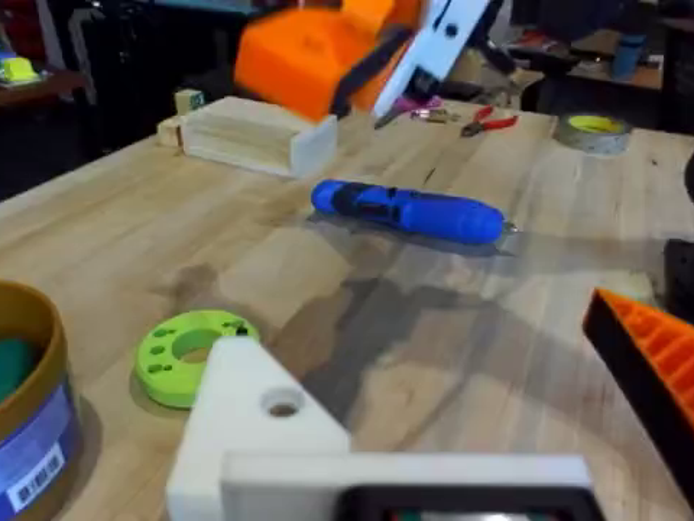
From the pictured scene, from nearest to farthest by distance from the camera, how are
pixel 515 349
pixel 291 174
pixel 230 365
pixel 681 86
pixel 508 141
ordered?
pixel 230 365 < pixel 515 349 < pixel 291 174 < pixel 508 141 < pixel 681 86

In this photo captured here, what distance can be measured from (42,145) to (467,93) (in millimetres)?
2370

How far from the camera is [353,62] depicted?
0.681 feet

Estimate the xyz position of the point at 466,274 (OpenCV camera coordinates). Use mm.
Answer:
(114, 13, 503)

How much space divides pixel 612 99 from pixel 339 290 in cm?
303.3

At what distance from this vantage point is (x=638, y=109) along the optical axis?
9.208ft

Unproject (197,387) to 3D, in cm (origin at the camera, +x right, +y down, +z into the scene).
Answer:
(-10.0, 8.5, 35.1)

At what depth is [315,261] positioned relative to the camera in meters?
0.518

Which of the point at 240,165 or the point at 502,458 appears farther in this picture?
the point at 240,165

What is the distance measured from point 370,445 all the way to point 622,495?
0.499ft

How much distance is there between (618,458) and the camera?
0.332 meters

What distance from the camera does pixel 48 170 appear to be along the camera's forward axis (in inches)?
104.01

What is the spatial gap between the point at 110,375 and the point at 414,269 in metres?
0.277

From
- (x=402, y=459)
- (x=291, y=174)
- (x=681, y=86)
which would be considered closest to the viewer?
(x=402, y=459)

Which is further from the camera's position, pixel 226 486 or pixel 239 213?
pixel 239 213

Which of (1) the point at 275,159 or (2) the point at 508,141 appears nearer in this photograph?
(1) the point at 275,159

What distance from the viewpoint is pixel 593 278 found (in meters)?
0.499

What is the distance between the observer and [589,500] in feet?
0.373

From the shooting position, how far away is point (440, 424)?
0.352 meters

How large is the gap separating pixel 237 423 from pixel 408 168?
61.6cm

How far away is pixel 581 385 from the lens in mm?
384

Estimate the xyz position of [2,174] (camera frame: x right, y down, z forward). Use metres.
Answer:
(-1.701, -0.424, 2.603)

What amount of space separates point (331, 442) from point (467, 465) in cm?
3.1
